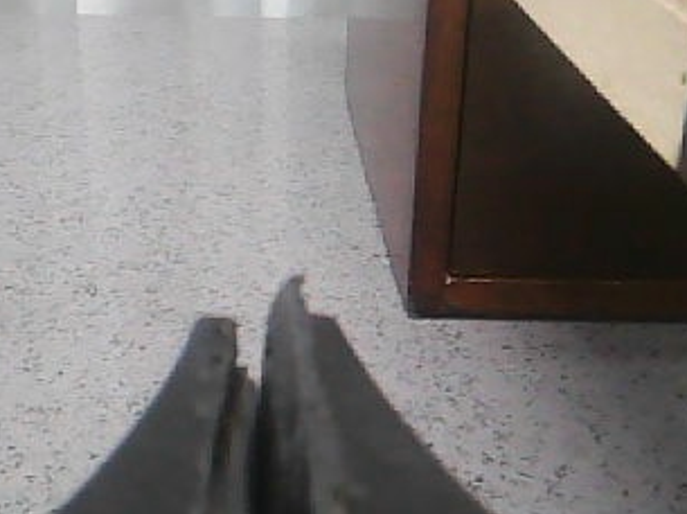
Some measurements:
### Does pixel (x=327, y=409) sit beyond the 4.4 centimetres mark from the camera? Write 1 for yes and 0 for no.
1

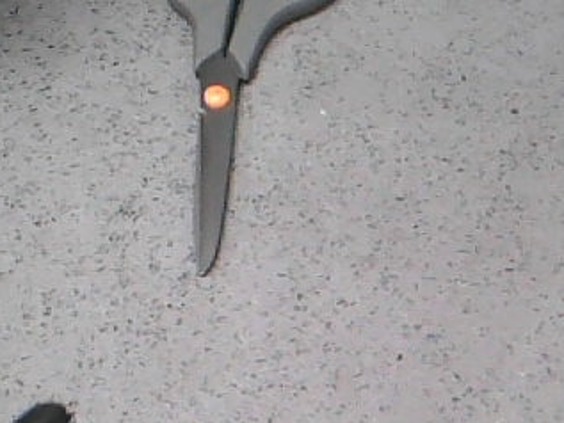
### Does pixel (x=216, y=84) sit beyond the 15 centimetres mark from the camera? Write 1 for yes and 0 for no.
1

